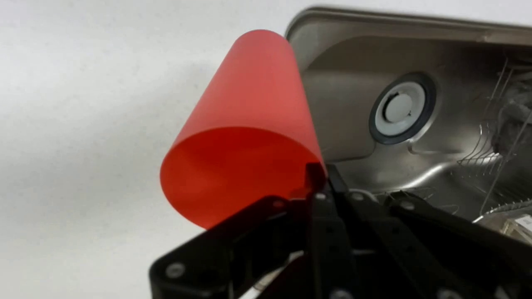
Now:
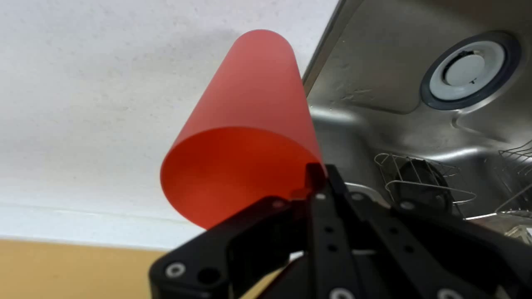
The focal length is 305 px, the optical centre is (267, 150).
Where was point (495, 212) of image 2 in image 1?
[481, 215]
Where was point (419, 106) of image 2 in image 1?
[376, 147]
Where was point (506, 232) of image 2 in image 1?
[501, 230]
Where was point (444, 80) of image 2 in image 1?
[386, 120]
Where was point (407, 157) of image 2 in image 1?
[386, 192]
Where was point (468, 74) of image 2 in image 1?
[403, 110]
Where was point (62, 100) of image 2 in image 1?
[69, 243]
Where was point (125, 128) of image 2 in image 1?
[130, 249]
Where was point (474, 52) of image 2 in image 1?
[399, 93]
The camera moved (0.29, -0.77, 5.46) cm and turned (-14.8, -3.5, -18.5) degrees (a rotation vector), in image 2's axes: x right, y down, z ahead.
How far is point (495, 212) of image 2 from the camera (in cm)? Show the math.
In image 1: (481, 215)
Lens distortion: small
Corrected for the turn = (481, 215) rotated by (14.8, 3.5, 18.5) degrees = (479, 204)
Disparity in x = 479 - 495 = -16 px
Pixels from centre = 479 - 267 = 212 px
Depth = (focal length × move right - pixels from centre × move ahead) / disparity = (305 × 0.29 - 212 × 5.46) / (-16) = (88.45 - 1157.52) / (-16) = -1069.07 / (-16) = 66.8 cm
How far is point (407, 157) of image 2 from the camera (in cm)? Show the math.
In image 1: (386, 192)
Lens distortion: small
Corrected for the turn = (386, 192) rotated by (14.8, 3.5, 18.5) degrees = (398, 153)
Disparity in x = 398 - 407 = -9 px, too small to triangulate
Depth by eye ≈ 71.3 cm
